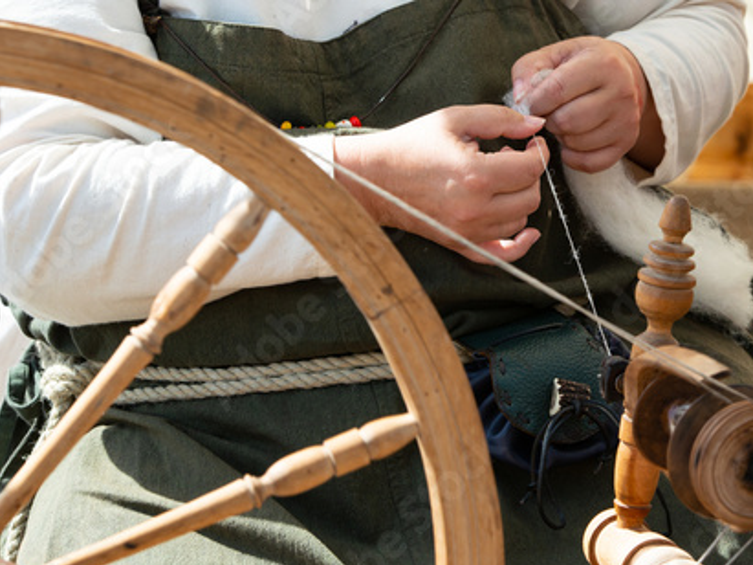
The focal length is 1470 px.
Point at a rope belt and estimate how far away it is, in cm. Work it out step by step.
Position in the image: (187, 387)
Edge pixels: (44, 428), (381, 354)
Size in pixels = √((381 − 44)² + (428 − 354)²) = 345 px
Real size ≈ 29.4 cm
Depth = focal length × real size ÷ size in pixels = 1470 × 29.4 ÷ 345 = 125.3 cm
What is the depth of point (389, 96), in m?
1.296
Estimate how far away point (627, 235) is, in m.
1.320
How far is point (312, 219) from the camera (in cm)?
88.0
